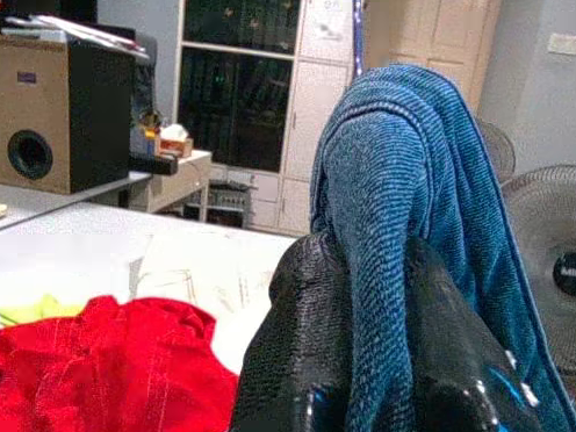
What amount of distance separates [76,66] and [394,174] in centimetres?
123.3

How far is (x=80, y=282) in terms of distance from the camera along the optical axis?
2.447 feet

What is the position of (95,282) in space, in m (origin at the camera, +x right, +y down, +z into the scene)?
(-0.301, 0.105, 0.754)

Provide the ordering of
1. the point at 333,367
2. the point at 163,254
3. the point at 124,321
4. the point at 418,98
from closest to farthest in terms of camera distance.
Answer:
the point at 333,367 → the point at 418,98 → the point at 124,321 → the point at 163,254

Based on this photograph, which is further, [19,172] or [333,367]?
[19,172]

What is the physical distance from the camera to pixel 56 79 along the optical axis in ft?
3.710

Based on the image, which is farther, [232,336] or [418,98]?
[232,336]

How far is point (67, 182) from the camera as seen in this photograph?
117.9 cm

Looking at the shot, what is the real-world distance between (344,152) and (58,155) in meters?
1.236

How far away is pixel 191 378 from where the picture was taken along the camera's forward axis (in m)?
0.444

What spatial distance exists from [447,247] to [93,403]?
1.336 ft

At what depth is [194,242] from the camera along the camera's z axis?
0.784 meters

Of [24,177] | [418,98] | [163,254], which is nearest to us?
[418,98]

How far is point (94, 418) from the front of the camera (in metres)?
0.407

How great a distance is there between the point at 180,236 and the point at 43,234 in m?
0.312

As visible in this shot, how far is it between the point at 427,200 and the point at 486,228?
0.072 ft

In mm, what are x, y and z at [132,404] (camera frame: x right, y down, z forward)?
(-130, 159, 403)

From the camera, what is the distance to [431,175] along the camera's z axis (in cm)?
9.1

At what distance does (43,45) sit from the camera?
43.92 inches

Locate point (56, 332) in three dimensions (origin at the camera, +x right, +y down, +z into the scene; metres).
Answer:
(-0.251, 0.127, 0.523)

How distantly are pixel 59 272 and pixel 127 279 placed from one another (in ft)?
0.323

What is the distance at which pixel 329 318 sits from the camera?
6.4 centimetres

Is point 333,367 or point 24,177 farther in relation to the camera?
point 24,177
